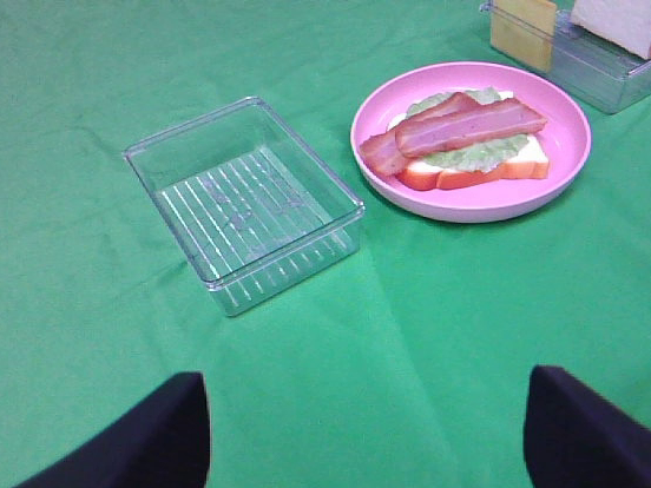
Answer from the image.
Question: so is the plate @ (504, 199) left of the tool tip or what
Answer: No.

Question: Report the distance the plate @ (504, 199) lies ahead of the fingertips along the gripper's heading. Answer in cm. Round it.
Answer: 38 cm.

